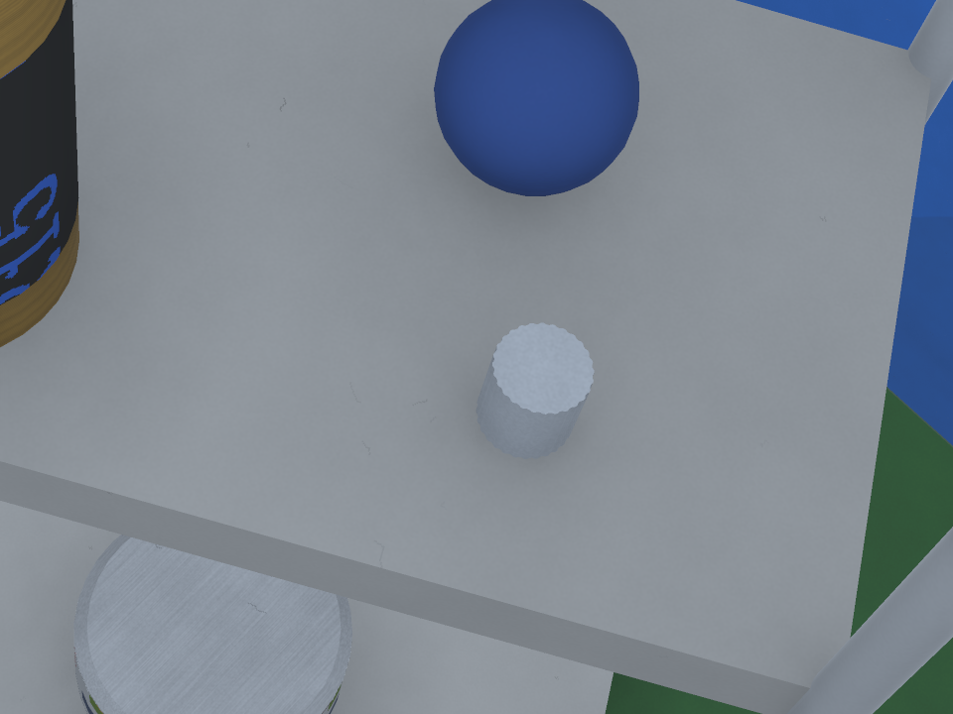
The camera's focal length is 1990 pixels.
Report the depth value at the ball located at (536,94). Use metres. Roughly is fine.
I'd estimate 0.37 metres.
Report the depth value at the point at (447,222). Use metres. Roughly is fine.
I'd estimate 0.39 metres.
Report the depth value at the point at (322,37). Use metres. Roughly is fine.
I'd estimate 0.41 metres.
Report the depth value at the point at (89,595). Use metres. Roughly is fine.
I'd estimate 0.61 metres.
Report the depth value at the point at (474,71). Use metres. Roughly is fine.
I'd estimate 0.37 metres.
Report the depth value at the point at (920,184). Use metres. Roughly is fine.
I'd estimate 0.99 metres.
Measure how far the ball located at (536,94) and the point at (447,222) are from each other. Use metres. Roughly is fine.
About 0.04 metres.
